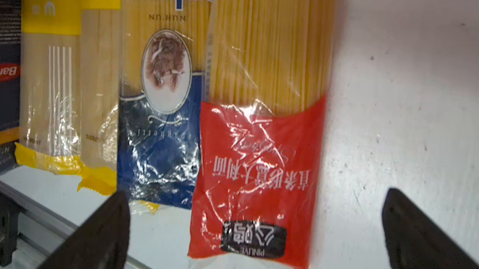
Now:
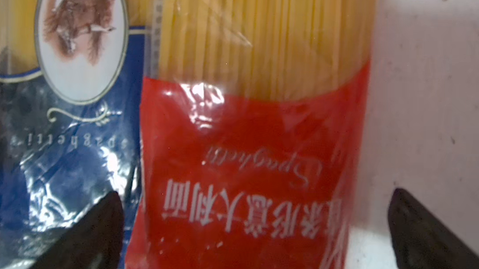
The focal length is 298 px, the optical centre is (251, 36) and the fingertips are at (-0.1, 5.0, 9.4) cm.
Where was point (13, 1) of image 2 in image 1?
[128, 55]
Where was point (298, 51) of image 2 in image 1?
[283, 89]
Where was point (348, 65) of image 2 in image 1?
[310, 97]
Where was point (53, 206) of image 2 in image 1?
[151, 170]
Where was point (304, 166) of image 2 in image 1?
[287, 151]
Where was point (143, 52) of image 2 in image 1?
[200, 85]
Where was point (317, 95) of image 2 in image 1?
[295, 113]
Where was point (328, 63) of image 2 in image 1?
[300, 95]
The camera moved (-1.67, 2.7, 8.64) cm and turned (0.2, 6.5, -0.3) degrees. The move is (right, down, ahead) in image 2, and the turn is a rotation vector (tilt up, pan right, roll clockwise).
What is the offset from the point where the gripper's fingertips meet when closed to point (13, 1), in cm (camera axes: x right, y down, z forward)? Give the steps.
Same point in image 1: (128, 55)
Lens distortion: small
With the camera's turn undone = (128, 55) rotated by (-0.2, -6.5, 0.3) degrees = (86, 56)
Parallax in x = 86 − 13 = 73 px
Pixels from centre = 86 − 251 = -165 px
Depth = (focal length × move right − pixels from centre × move ahead) ÷ parallax = (298 × (-1.67) − (-165) × 8.64) ÷ 73 = (-497.66 − (-1425.6)) ÷ 73 = 927.94 ÷ 73 = 12.7 cm
Right of the camera = (x − centre x) × depth ÷ focal length = (13 − 251) × 12.7 ÷ 298 = -10.1 cm
Down from the camera = (y − centre y) × depth ÷ focal length = (1 − 36) × 12.7 ÷ 298 = -1.5 cm
From the fingertips = (right, down, depth) − fingertips = (-10.1, -1.5, 12.7) − (-0.1, 5.0, 9.4) = (-10.0, -6.5, 3.3) cm
Between the fingers? no
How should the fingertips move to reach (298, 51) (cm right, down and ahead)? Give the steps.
Same point in image 1: (283, 89)
Lens distortion: small
With the camera's turn undone = (283, 89) rotated by (-0.2, -6.5, 0.3) degrees = (249, 90)
Parallax in x = 249 − 298 = -49 px
Pixels from centre = 249 − 251 = -2 px
Depth = (focal length × move right − pixels from centre × move ahead) ÷ parallax = (298 × (-1.67) − (-2) × 8.64) ÷ (-49) = (-497.66 − (-17.28)) ÷ (-49) = -480.38 ÷ (-49) = 9.8 cm
Right of the camera = (x − centre x) × depth ÷ focal length = (298 − 251) × 9.8 ÷ 298 = 1.5 cm
Down from the camera = (y − centre y) × depth ÷ focal length = (51 − 36) × 9.8 ÷ 298 = 0.5 cm
From the fingertips = (right, down, depth) − fingertips = (1.5, 0.5, 9.8) − (-0.1, 5.0, 9.4) = (1.6, -4.5, 0.4) cm
Between the fingers? no
